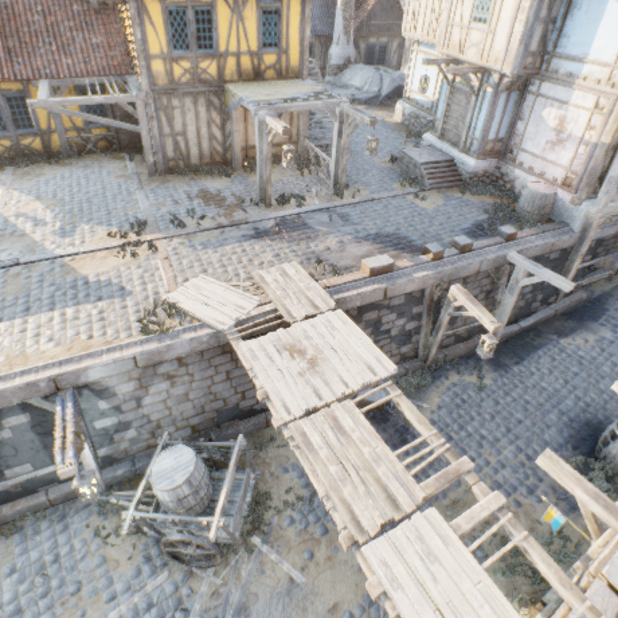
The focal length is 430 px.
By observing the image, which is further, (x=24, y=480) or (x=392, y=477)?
(x=24, y=480)

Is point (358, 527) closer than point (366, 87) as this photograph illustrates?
Yes

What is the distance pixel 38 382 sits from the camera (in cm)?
812

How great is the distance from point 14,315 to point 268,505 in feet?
22.9

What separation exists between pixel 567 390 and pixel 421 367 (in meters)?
4.21

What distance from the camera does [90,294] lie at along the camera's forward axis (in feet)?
32.9

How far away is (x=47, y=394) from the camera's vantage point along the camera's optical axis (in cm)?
847

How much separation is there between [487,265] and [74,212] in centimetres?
1237

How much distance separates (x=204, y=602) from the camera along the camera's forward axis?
8.66 meters

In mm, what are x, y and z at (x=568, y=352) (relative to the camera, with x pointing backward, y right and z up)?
(-13842, 8161, -1288)

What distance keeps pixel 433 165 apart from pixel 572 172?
4.46 meters

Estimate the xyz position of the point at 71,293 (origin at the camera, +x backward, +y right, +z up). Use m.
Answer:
(-10.05, -5.58, 0.41)

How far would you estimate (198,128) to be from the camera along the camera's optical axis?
14.7m

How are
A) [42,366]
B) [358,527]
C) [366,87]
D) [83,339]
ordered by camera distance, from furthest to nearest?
[366,87] > [83,339] > [42,366] > [358,527]

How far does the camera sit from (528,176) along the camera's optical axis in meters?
14.3

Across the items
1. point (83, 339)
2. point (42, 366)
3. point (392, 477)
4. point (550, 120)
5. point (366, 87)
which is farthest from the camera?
point (366, 87)

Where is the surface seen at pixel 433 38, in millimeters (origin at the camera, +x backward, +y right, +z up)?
(-17046, 5244, 11450)

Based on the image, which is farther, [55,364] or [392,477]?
[55,364]

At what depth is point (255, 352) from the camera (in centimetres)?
860

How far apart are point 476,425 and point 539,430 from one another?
1651 millimetres

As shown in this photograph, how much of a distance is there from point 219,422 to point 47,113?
13083 mm

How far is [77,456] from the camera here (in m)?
7.46

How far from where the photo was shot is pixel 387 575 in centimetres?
584
